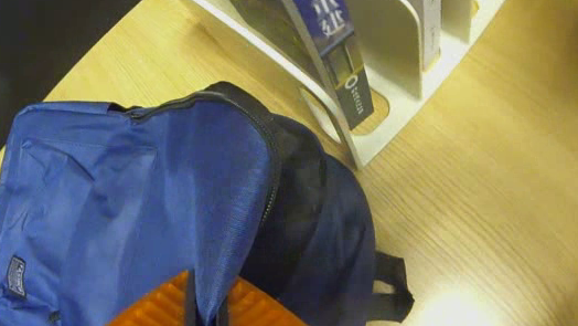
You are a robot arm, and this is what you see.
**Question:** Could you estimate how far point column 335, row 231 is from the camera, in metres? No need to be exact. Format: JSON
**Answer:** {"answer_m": 0.24}

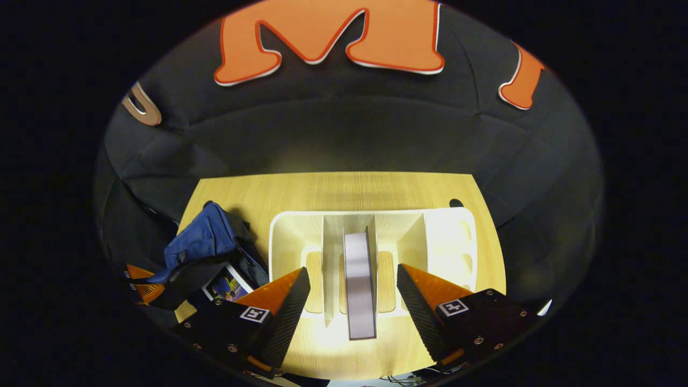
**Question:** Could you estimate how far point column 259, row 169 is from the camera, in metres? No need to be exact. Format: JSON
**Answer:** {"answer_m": 0.48}

